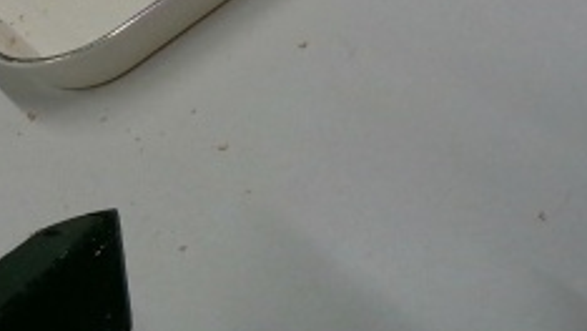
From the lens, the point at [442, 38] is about 165 mm away.
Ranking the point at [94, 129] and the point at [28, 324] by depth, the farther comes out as the point at [94, 129].
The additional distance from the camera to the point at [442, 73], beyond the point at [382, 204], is 22 mm.
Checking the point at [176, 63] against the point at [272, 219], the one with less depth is the point at [272, 219].
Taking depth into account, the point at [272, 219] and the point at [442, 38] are 77 mm apart.
